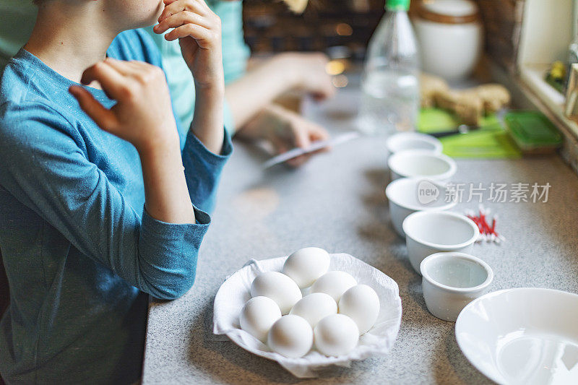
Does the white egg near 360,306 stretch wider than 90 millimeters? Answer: nope
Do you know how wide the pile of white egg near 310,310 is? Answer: around 156 millimeters
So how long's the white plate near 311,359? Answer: around 224 millimeters
